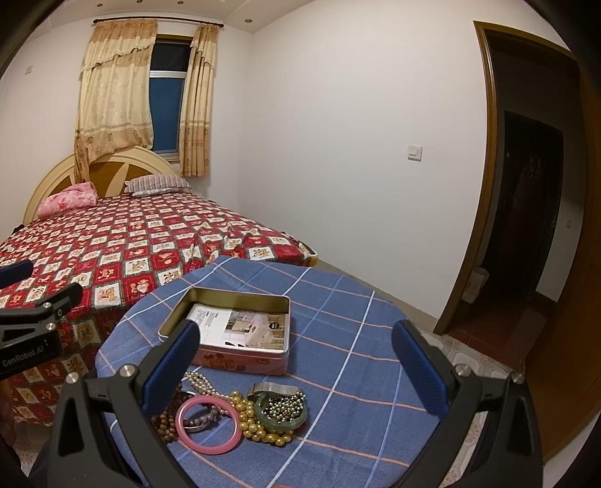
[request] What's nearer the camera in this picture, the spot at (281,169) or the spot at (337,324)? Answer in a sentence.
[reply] Between the spot at (281,169) and the spot at (337,324), the lens is nearest to the spot at (337,324).
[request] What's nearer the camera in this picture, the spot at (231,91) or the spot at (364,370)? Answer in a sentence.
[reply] Between the spot at (231,91) and the spot at (364,370), the lens is nearest to the spot at (364,370).
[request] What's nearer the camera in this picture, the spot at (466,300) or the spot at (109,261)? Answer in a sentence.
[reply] Between the spot at (466,300) and the spot at (109,261), the lens is nearest to the spot at (109,261).
